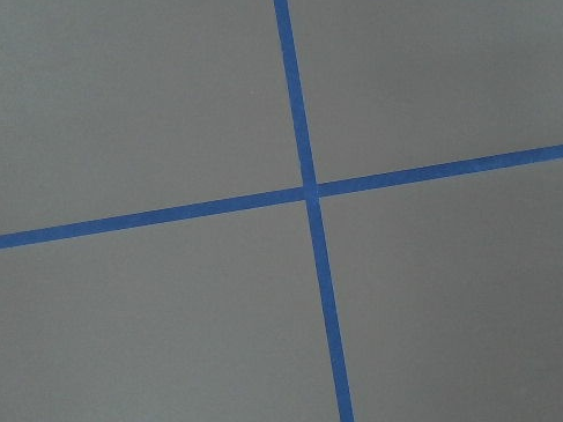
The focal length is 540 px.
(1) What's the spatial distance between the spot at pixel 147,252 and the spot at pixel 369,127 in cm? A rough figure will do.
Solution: 19 cm
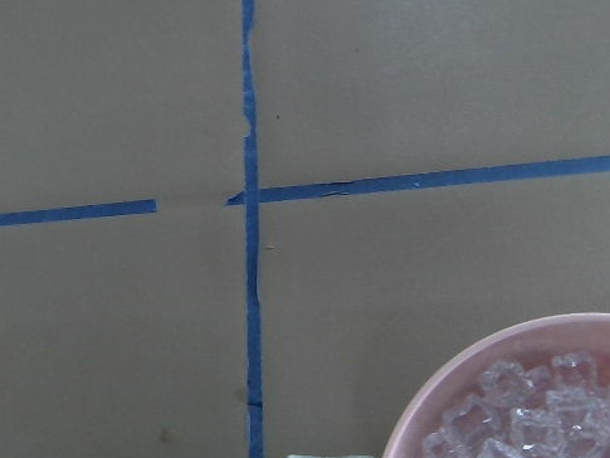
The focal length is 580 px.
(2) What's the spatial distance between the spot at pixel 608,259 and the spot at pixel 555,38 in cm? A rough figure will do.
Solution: 15 cm
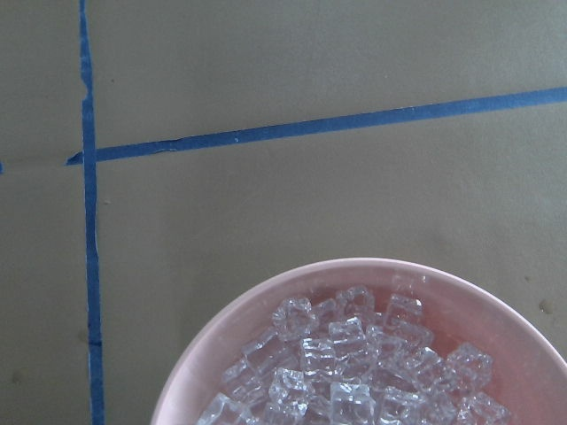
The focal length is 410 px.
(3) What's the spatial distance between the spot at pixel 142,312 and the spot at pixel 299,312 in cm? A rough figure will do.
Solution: 13 cm
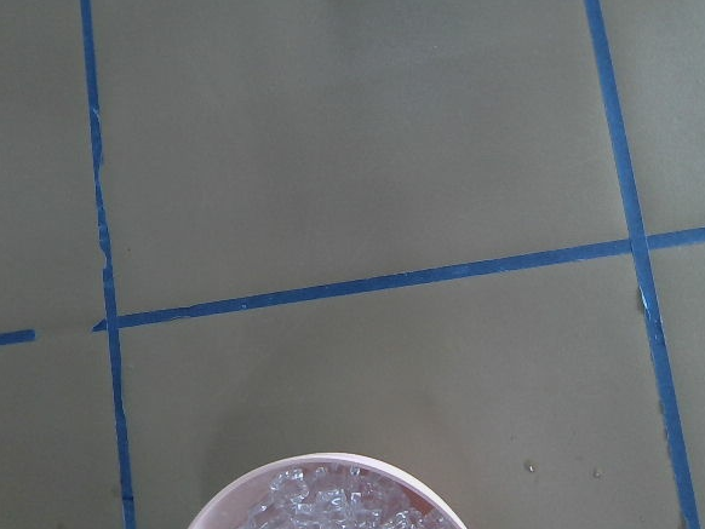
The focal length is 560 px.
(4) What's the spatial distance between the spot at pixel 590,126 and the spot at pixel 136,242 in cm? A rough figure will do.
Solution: 36 cm
